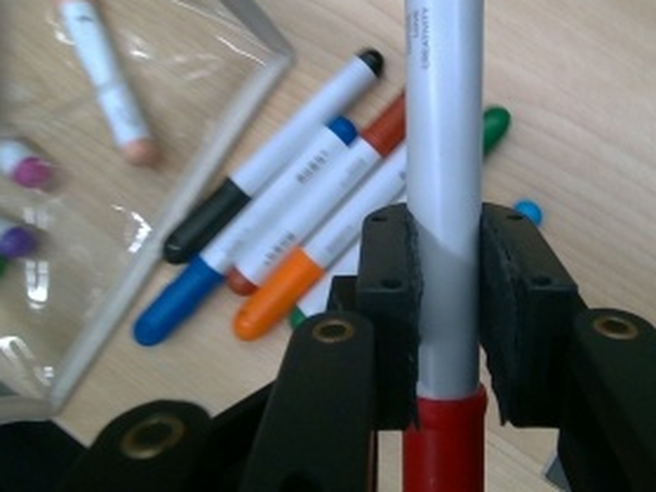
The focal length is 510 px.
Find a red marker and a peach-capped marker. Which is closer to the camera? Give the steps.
Red marker: pixel (443, 443), depth ≈ 10.2 cm
Peach-capped marker: pixel (83, 24), depth ≈ 24.5 cm
Compare the depths: 10.2 < 24.5
Closer to the camera: red marker
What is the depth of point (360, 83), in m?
0.238
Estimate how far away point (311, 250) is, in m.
0.225
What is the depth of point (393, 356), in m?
0.078
